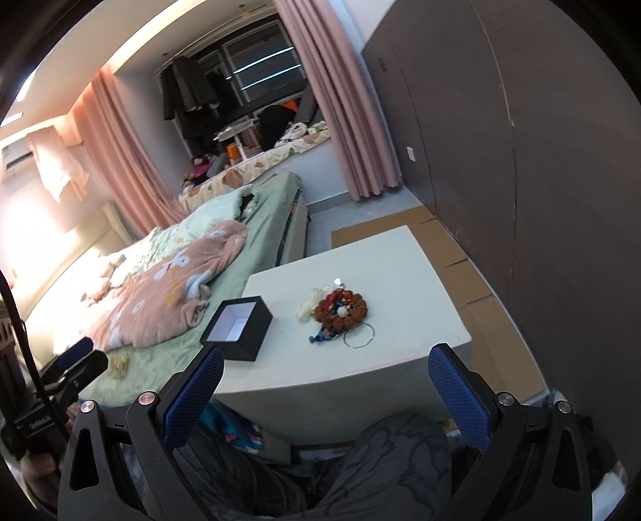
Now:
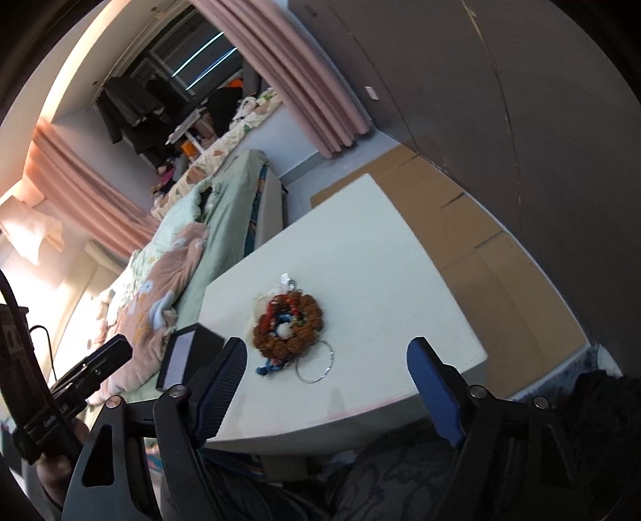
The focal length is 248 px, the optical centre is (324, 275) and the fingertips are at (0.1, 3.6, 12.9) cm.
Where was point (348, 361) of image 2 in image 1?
[385, 336]
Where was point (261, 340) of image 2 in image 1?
[323, 314]
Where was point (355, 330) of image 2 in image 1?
[391, 319]
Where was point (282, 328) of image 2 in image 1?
[341, 309]
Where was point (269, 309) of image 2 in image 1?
[328, 297]
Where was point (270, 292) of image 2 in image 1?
[326, 288]
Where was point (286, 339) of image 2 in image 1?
[343, 317]
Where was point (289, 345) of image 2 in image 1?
[346, 320]
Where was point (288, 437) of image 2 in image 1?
[330, 384]
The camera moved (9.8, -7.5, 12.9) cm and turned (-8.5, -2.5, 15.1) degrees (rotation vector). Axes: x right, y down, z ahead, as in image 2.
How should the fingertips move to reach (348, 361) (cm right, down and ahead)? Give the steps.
Match in image 1: (385, 336)
Lens distortion: small
With the camera's turn undone = (385, 336) rotated by (8.5, 2.5, -15.1) degrees = (404, 280)
Parallax in y = 280 - 361 = -81 px
Pixels from centre = 280 - 275 = 5 px
Depth = (focal length * move down - pixels from centre * move ahead) / parallax = (248 * (-7.5) - 5 * 12.9) / (-81) = (-1860 - 64.5) / (-81) = -1924.5 / (-81) = 23.8 cm
Right of the camera: about 2.4 cm
Down from the camera: about 8.6 cm
From the fingertips = (right, down, depth) - fingertips = (2.4, 8.6, 23.8) - (0.1, 3.6, 12.9) = (2.3, 5.0, 10.9) cm
Between the fingers? no
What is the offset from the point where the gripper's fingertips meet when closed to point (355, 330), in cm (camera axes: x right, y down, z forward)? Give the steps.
Match in image 1: (391, 319)
Lens distortion: small
With the camera's turn undone = (391, 319) rotated by (8.5, 2.5, -15.1) degrees = (406, 262)
Parallax in y = 262 - 330 = -68 px
Pixels from centre = 262 - 275 = -13 px
Depth = (focal length * move down - pixels from centre * move ahead) / parallax = (248 * (-7.5) - (-13) * 12.9) / (-68) = (-1860 - (-167.7)) / (-68) = -1692.3 / (-68) = 24.9 cm
Right of the camera = (x - centre x) * depth / focal length = (355 - 324) * 24.9 / 248 = 3.1 cm
Down from the camera = (y - centre y) * depth / focal length = (330 - 275) * 24.9 / 248 = 5.5 cm
From the fingertips = (right, down, depth) - fingertips = (3.1, 5.5, 24.9) - (0.1, 3.6, 12.9) = (3.0, 1.9, 12.0) cm
Between the fingers? no
